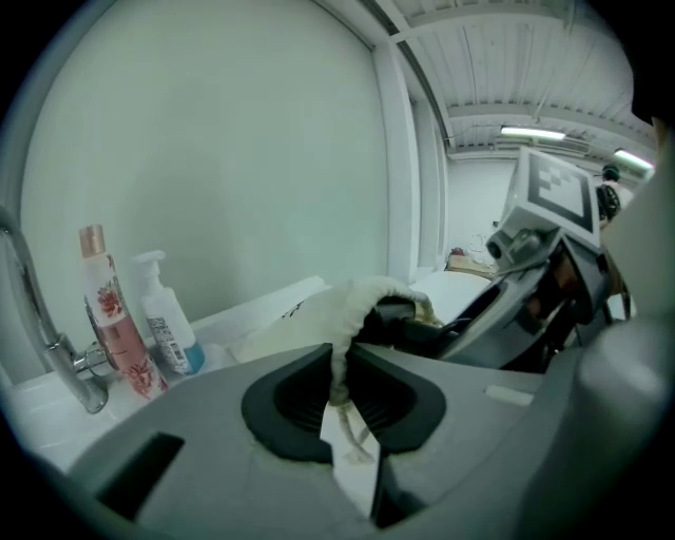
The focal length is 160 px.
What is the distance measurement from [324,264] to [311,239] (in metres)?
0.118

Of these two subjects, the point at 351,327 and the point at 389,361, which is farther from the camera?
the point at 351,327

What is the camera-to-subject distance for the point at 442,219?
89.74 inches

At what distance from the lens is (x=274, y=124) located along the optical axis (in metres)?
0.376

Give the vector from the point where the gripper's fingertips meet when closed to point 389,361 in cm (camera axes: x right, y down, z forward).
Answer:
(1.9, -0.5, -3.6)

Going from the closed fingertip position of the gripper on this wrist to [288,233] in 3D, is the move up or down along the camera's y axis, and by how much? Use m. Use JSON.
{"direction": "up", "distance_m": 0.164}

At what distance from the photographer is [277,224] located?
460 millimetres

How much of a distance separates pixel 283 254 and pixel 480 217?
164.69 inches

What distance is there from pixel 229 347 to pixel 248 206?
1.136 ft

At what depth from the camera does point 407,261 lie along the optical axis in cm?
106.8

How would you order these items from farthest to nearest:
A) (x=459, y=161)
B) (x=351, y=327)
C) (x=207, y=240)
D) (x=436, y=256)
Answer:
1. (x=459, y=161)
2. (x=436, y=256)
3. (x=207, y=240)
4. (x=351, y=327)

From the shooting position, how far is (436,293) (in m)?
1.031

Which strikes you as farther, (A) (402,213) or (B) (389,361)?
(A) (402,213)

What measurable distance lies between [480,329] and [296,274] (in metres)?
0.523

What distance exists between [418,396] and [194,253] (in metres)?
0.451

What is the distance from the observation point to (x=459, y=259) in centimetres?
222.3

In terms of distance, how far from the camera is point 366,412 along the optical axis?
79 millimetres

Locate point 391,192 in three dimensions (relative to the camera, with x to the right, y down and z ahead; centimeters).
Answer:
(37.1, -52.2, 100.9)

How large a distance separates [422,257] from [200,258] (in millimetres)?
2140

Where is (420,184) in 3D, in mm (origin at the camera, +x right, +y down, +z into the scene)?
(1015, -1038, 1706)

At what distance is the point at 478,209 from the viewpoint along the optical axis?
2745 mm

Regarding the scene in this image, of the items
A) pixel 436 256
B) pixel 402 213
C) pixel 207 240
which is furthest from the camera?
pixel 436 256

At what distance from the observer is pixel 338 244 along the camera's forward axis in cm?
68.9

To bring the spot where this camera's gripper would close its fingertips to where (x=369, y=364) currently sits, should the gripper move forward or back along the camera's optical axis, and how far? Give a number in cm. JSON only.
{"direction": "back", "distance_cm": 3.3}

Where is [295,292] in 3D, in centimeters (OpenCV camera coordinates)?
(-9.7, 5.7, 35.6)

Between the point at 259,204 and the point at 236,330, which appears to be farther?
the point at 259,204

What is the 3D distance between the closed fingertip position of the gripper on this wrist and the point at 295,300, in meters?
0.257
